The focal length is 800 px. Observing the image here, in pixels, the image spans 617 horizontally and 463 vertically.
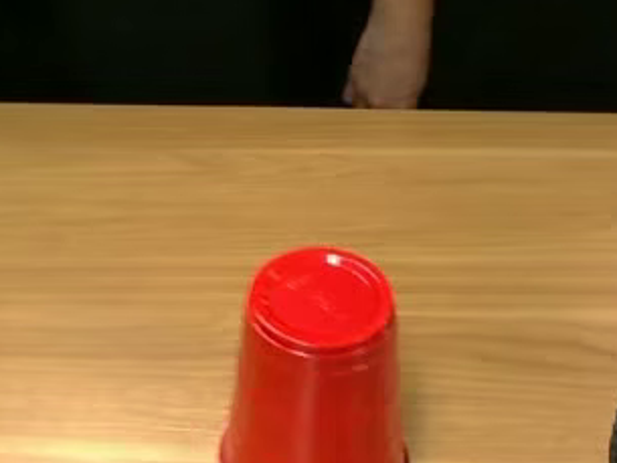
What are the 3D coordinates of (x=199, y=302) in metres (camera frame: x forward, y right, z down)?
(0.495, -0.069, 0.044)

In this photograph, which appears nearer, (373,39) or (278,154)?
(278,154)

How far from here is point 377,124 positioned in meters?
0.667

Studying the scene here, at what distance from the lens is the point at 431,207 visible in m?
0.581

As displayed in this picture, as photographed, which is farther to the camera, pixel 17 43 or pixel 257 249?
pixel 17 43

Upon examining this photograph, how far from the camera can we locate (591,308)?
0.505 metres

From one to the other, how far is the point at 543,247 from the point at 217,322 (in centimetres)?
22.5

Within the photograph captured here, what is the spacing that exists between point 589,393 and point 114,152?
38.1 centimetres

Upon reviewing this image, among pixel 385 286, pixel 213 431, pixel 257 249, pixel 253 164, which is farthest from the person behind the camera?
pixel 253 164

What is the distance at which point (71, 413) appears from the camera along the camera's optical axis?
427mm

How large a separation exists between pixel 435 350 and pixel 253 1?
1.281 feet

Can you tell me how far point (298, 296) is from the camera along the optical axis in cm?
34.3

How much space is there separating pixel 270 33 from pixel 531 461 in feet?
1.516

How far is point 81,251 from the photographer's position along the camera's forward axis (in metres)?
0.529

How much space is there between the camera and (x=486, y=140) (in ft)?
2.138

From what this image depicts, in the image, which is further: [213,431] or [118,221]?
[118,221]

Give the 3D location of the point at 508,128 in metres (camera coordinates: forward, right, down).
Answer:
(0.667, 0.164, -0.086)

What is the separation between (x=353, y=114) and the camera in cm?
67.8

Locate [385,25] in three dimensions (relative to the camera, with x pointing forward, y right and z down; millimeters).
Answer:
(733, 71, -192)

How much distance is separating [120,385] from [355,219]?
0.682ft

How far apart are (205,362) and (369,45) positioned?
403 mm

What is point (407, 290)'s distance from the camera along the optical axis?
0.513 meters

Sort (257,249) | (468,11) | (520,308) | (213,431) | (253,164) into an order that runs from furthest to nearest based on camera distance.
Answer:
(468,11) > (253,164) > (257,249) > (520,308) > (213,431)
